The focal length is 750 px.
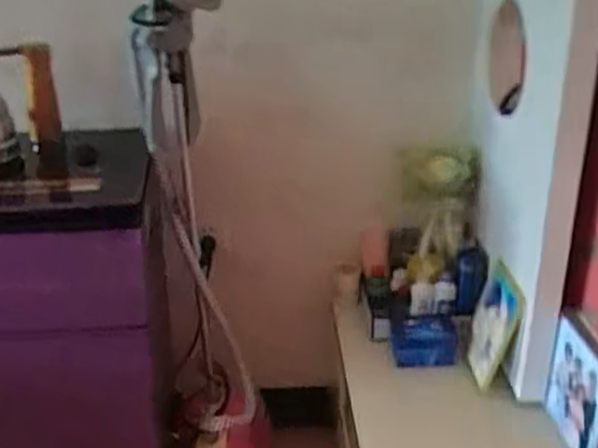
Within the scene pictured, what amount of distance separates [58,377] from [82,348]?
0.256 ft

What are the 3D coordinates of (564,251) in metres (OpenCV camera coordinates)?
(0.459, 0.048, 1.302)

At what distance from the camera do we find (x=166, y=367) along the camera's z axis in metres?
1.852

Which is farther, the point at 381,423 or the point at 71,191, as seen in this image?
the point at 381,423

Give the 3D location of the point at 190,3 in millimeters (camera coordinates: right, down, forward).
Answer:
(-176, -359, 1213)

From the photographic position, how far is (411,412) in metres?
1.626

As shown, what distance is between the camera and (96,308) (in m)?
1.361

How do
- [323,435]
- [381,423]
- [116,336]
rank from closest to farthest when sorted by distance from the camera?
[116,336] < [381,423] < [323,435]

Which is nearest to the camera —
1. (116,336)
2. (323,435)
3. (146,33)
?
(146,33)

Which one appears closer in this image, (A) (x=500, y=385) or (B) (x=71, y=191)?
(B) (x=71, y=191)

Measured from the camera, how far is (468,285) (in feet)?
5.175

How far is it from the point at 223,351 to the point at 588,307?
32.07 inches

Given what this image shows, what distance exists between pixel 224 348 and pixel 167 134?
55.3cm

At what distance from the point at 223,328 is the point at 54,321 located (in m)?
0.431

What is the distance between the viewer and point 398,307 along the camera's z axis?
67.93 inches

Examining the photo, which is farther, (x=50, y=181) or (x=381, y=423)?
(x=381, y=423)

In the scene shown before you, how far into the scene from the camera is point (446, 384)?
5.118 ft

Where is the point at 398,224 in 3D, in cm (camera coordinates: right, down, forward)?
(23.2, 0.0, 174.5)

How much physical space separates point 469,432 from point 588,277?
1.450 feet

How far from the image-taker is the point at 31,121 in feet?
4.745

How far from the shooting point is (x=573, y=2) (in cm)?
98.0

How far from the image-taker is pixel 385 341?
1666 mm

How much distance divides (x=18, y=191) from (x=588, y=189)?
0.973 metres
